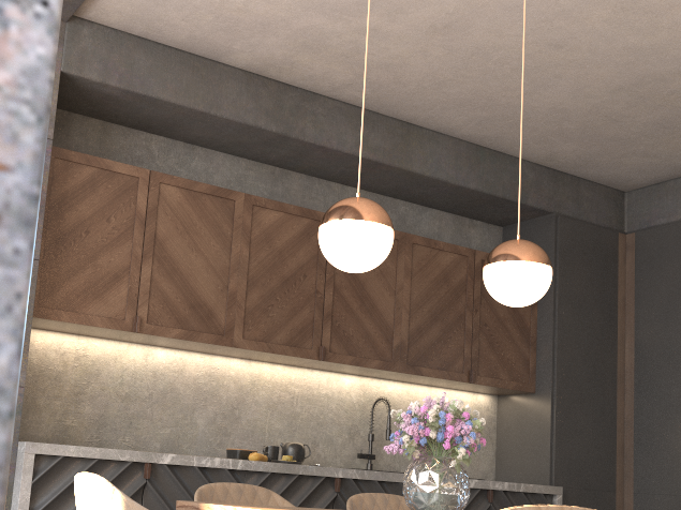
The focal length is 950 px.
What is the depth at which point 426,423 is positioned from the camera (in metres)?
2.96

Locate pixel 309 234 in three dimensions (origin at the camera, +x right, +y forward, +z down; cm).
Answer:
(-18, 546, -12)

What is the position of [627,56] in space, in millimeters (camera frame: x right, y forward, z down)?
(1419, 4893, -979)

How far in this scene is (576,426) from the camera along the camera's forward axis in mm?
6204

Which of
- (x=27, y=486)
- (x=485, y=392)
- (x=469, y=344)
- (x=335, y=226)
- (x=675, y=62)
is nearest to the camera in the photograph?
(x=335, y=226)

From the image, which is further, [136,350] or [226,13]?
[136,350]

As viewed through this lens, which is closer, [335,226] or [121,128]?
[335,226]

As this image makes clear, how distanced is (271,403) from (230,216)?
3.78 feet

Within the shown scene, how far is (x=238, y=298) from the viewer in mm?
5113

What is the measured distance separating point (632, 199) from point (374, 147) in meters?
2.20

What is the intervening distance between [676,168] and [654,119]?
34.8 inches

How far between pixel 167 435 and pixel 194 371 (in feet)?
1.30

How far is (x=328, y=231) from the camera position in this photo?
2937mm

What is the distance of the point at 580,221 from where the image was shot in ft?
21.6

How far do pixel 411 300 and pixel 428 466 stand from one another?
9.45 feet

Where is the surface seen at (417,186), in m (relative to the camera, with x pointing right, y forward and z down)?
(0.48, 6.07, -0.42)

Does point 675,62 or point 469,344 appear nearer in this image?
point 675,62

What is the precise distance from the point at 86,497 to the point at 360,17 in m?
2.96

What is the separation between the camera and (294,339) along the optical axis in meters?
5.28

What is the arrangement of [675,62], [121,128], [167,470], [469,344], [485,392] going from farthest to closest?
[485,392] → [469,344] → [121,128] → [675,62] → [167,470]

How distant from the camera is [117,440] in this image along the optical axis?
4939 mm

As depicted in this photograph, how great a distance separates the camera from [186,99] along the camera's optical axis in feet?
16.4

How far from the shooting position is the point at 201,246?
504 cm
